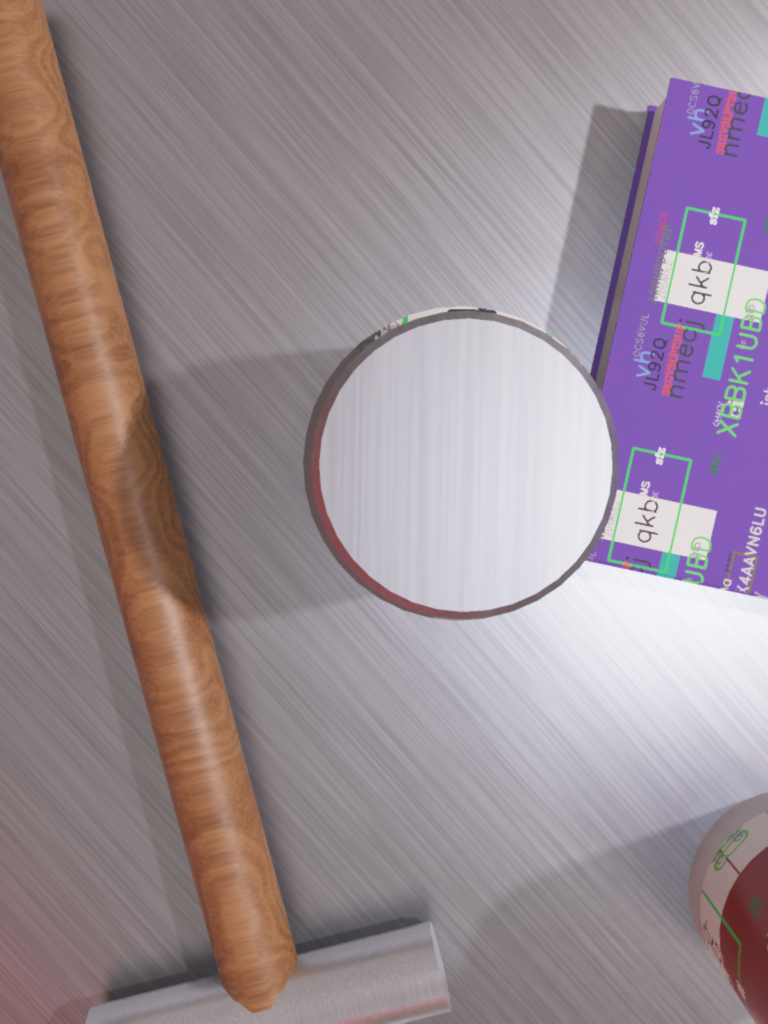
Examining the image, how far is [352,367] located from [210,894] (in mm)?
180

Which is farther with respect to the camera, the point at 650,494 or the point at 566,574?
the point at 650,494

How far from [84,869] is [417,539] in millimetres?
190

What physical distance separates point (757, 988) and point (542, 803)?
3.53 inches

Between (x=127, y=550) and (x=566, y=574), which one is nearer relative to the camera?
(x=566, y=574)

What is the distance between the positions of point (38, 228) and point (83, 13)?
0.246ft

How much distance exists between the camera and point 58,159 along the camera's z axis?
345 millimetres

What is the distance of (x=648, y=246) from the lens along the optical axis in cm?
34.1

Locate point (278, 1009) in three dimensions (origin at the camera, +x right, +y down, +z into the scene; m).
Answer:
(-0.032, 0.150, 0.357)

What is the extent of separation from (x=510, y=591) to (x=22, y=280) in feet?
0.649

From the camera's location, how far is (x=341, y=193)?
36.8 centimetres

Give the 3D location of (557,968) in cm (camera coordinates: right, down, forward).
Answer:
(5.6, 14.8, 38.2)

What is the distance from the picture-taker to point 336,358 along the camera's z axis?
0.371 m

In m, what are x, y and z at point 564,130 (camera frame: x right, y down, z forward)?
(0.056, -0.119, 0.367)

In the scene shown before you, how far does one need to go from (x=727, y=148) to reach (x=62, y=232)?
0.636ft

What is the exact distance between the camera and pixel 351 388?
0.862 feet

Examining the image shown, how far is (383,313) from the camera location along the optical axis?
0.370 meters

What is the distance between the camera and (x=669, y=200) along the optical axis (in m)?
0.340

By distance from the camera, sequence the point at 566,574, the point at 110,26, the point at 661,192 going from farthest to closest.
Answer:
the point at 110,26 → the point at 661,192 → the point at 566,574

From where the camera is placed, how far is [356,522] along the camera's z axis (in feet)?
0.868

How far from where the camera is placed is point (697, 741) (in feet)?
1.239

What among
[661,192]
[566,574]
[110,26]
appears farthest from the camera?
[110,26]
